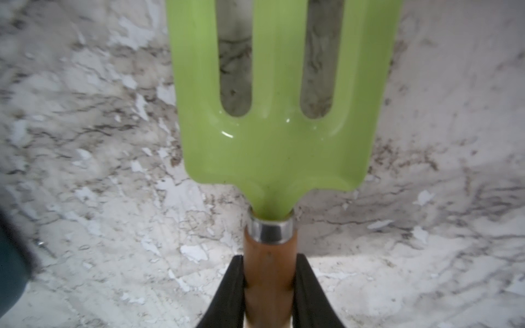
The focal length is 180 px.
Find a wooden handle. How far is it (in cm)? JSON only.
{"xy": [268, 260], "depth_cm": 7.2}
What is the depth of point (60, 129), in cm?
8.7
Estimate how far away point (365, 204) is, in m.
0.088
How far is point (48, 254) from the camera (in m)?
0.119
